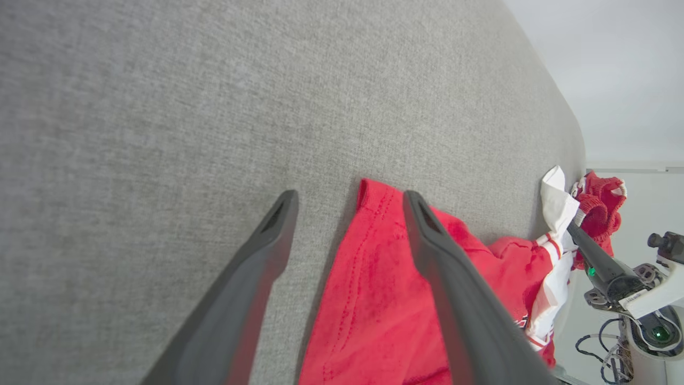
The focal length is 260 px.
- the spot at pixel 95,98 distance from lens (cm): 6.8
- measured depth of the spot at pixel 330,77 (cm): 11.2
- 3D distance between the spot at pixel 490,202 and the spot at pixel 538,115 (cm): 15.2
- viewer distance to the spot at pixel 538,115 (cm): 28.2
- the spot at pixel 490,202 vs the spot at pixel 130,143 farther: spot at pixel 490,202
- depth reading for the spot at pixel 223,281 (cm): 6.4
